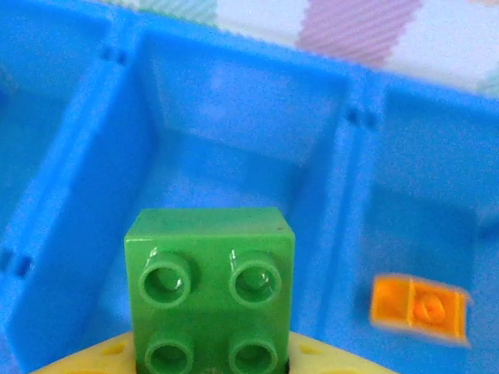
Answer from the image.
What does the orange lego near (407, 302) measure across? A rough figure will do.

around 3 cm

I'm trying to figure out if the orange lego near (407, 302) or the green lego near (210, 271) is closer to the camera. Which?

the green lego

